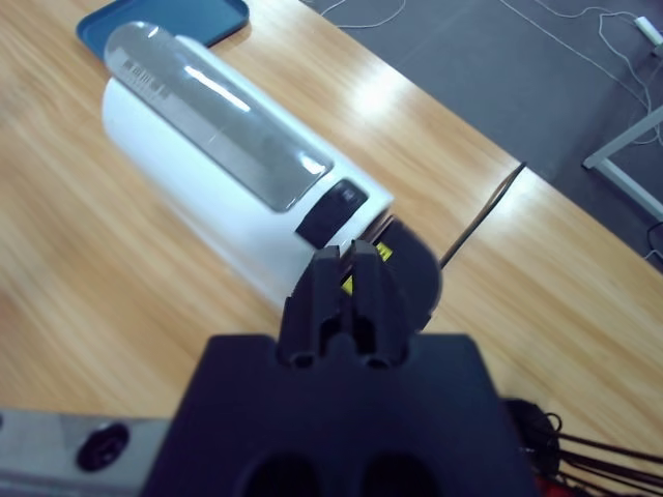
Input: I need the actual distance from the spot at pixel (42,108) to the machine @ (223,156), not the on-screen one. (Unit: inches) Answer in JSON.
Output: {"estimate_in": 17.6}
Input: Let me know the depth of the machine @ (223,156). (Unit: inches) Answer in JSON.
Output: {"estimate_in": 7.3}
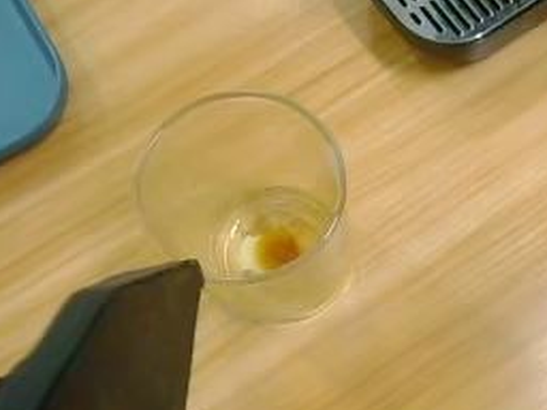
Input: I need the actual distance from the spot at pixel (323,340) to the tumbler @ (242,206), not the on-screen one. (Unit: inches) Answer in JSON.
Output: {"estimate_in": 3.0}
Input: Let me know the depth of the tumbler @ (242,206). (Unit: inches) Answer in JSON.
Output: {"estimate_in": 12.5}
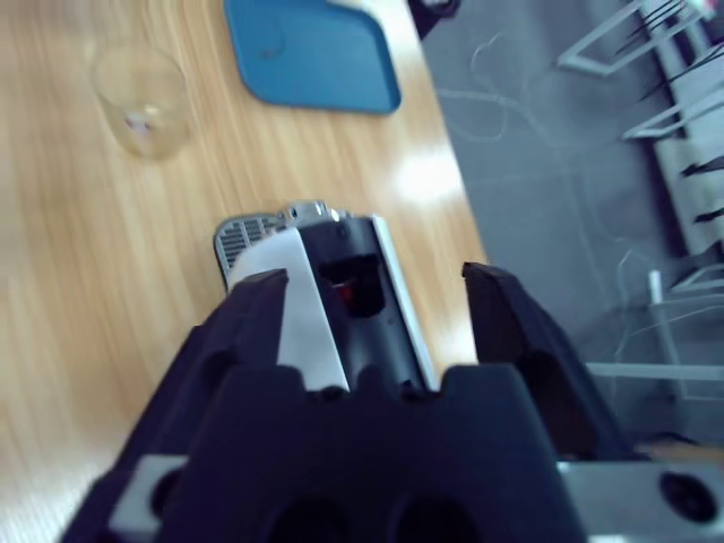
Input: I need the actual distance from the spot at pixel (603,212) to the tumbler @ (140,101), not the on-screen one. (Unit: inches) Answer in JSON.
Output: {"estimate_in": 106.8}
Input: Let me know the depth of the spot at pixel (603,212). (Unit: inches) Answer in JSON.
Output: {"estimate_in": 91.0}
